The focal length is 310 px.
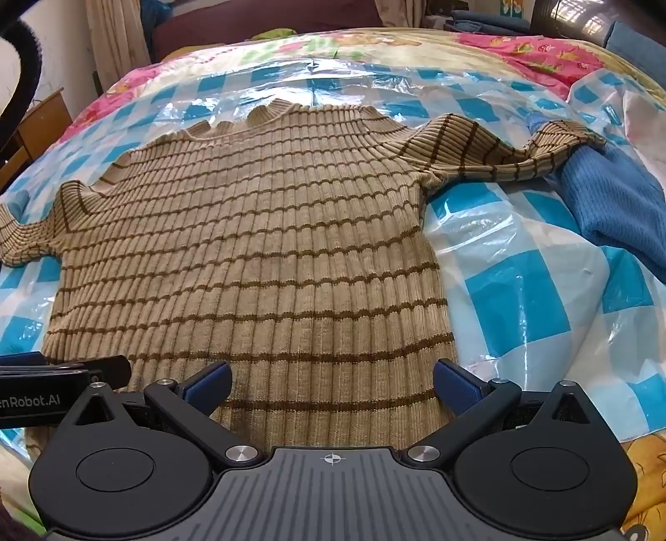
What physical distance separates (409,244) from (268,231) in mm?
109

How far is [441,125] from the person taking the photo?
0.849ft

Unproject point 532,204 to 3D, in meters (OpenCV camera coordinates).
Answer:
(0.189, -0.079, 0.245)

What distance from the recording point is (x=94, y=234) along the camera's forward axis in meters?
0.261

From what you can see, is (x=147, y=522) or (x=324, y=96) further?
(x=324, y=96)

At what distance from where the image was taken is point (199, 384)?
0.319 feet

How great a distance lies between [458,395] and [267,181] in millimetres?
250

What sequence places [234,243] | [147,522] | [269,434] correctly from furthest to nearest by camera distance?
[234,243]
[269,434]
[147,522]

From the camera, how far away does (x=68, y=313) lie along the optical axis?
20.8cm

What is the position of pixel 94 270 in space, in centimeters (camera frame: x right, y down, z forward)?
(-23.2, -1.7, 23.6)

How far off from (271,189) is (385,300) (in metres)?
0.154

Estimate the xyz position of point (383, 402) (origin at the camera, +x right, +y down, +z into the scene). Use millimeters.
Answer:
(27, 61, 157)

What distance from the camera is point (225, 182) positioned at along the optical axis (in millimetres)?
290

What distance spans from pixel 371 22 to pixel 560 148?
206.7 cm

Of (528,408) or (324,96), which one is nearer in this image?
(528,408)

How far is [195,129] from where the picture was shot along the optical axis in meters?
0.360

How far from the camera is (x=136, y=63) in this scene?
59.48 inches

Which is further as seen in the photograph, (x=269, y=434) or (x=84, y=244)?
(x=84, y=244)

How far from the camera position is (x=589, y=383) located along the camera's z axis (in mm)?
136

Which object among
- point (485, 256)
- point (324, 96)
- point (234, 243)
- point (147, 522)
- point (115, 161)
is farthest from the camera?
point (324, 96)

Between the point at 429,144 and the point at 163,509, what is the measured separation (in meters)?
0.305

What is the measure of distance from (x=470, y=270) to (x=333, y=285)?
0.299 ft

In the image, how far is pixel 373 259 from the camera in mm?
213
